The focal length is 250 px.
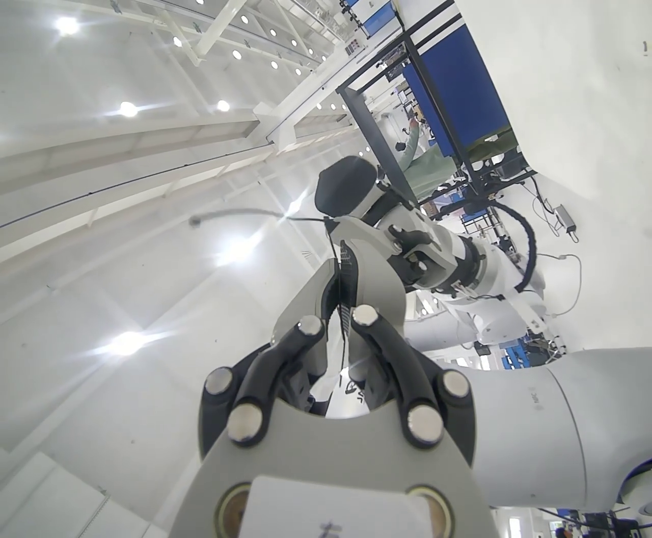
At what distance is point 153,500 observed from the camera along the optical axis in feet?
9.515

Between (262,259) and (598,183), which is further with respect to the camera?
(262,259)

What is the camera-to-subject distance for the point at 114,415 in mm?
2848

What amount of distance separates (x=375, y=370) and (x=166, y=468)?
483.2 centimetres

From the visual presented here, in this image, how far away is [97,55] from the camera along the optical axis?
2752mm

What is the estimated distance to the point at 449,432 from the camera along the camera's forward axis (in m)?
0.061

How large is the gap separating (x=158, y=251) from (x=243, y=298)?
1508mm

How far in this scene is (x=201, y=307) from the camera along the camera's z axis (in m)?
3.747

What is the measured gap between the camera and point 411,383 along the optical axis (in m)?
0.067

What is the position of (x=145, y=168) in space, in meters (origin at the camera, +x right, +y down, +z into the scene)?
(-2.798, -1.292, 3.405)

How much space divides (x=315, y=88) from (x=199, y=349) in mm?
5244

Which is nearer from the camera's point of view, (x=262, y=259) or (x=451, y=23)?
(x=451, y=23)

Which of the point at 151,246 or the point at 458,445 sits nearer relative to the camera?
the point at 458,445

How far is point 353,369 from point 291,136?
5.962 meters

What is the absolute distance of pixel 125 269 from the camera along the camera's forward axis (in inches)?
124.93

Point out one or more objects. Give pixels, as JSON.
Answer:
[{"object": "tie", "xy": [235, 213]}]

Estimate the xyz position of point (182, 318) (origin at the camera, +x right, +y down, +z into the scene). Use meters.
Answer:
(-2.300, 0.930, 3.543)

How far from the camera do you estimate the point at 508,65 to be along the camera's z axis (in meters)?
0.425
